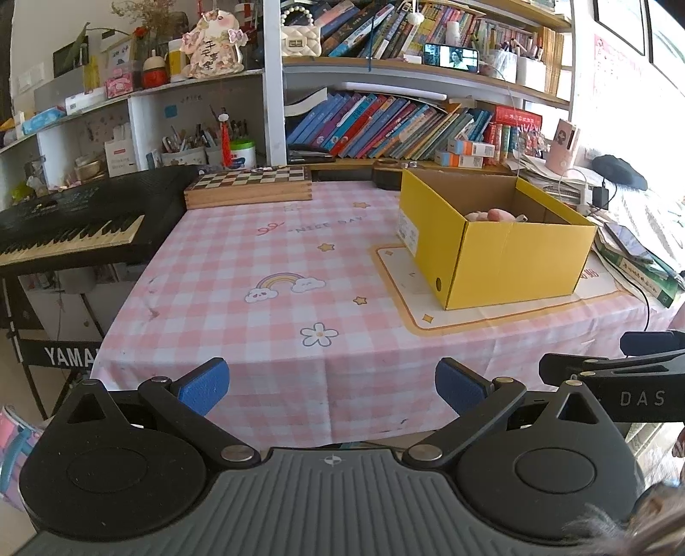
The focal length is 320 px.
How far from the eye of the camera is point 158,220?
0.561 metres

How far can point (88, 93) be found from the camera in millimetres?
625

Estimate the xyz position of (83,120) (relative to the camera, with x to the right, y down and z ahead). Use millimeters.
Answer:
(-925, -614, 809)

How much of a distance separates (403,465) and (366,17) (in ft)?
3.011

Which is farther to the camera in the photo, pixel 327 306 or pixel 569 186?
pixel 569 186

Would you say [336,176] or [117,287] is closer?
[336,176]

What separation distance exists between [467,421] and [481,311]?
33.7cm

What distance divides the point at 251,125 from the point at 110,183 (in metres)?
0.486

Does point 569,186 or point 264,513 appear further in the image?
point 569,186

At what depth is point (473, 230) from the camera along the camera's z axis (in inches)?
12.19

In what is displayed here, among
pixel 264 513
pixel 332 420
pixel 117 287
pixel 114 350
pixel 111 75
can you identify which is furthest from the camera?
pixel 117 287

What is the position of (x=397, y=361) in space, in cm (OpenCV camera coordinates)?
(7.1, 8.2, 32.9)

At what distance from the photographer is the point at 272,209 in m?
0.638

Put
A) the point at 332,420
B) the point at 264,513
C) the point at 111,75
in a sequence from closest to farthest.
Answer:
the point at 264,513 < the point at 332,420 < the point at 111,75

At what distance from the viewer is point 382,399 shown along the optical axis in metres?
0.362

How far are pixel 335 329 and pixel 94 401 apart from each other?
0.288 metres

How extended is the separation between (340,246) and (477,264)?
0.230 metres

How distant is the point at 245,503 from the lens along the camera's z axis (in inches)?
1.79

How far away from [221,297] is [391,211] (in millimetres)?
393

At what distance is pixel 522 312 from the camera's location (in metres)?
0.364

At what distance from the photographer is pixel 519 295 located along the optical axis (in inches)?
14.75

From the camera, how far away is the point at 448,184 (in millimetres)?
496

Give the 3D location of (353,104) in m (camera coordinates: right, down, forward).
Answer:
(0.063, -0.493, 0.775)
